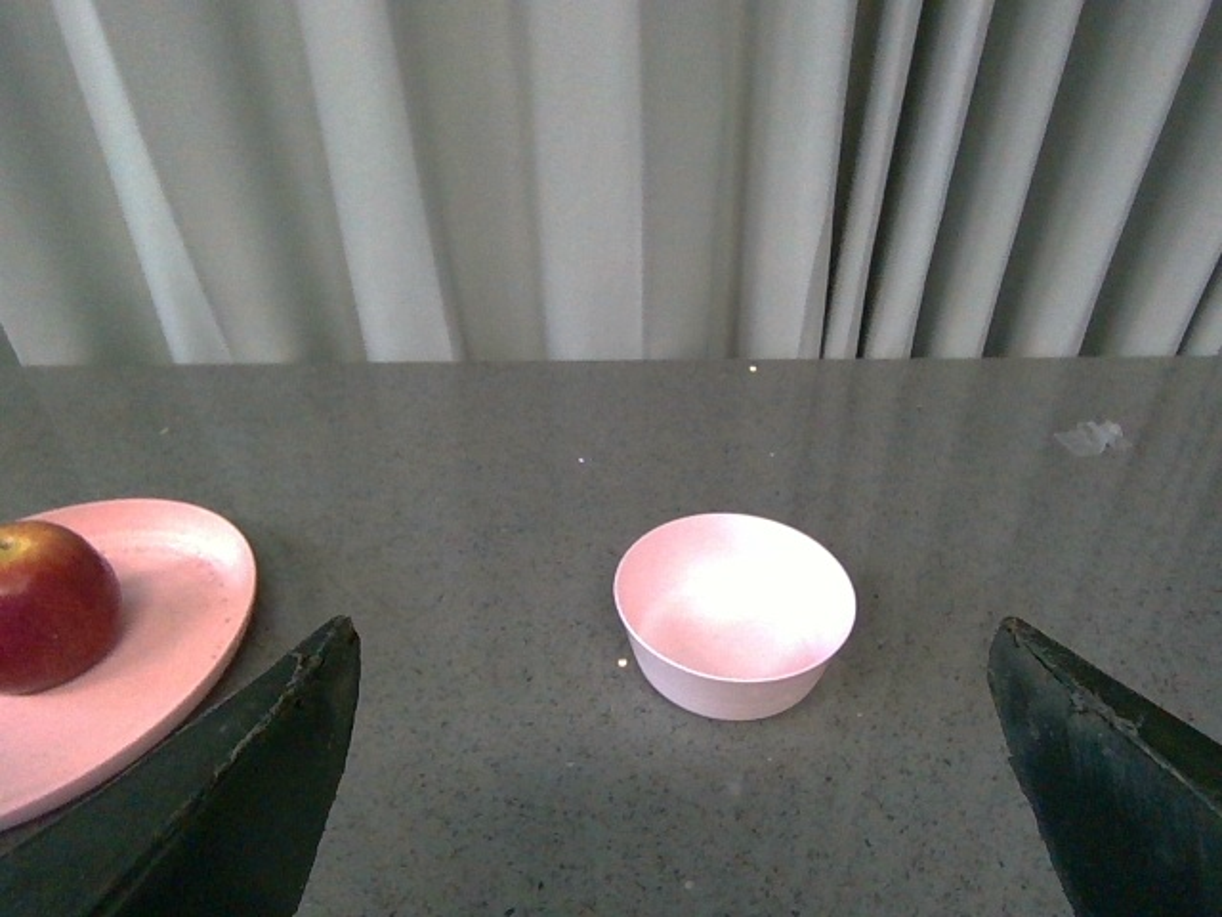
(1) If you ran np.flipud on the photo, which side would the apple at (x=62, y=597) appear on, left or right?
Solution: left
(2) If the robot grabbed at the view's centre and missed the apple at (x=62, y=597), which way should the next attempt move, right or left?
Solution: left
